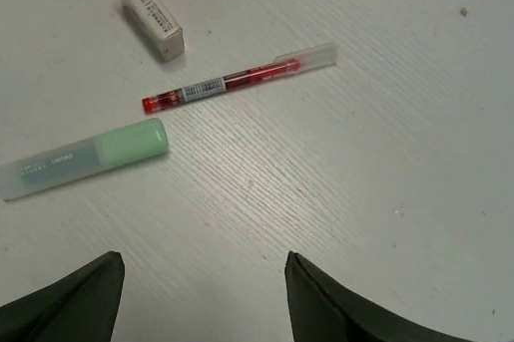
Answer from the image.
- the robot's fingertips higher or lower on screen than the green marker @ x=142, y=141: lower
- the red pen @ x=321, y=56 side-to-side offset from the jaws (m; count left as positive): -0.077
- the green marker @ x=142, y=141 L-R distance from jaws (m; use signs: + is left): 0.046
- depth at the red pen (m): 0.275
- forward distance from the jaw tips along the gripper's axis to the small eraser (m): 0.176
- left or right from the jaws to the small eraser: left
